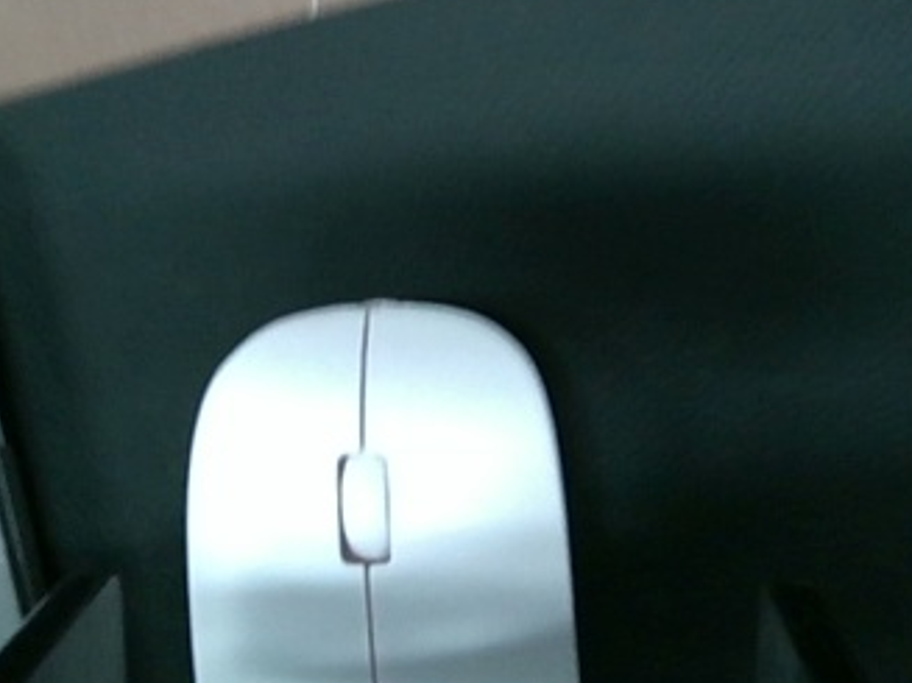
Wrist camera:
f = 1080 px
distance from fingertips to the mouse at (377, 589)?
1.5 centimetres
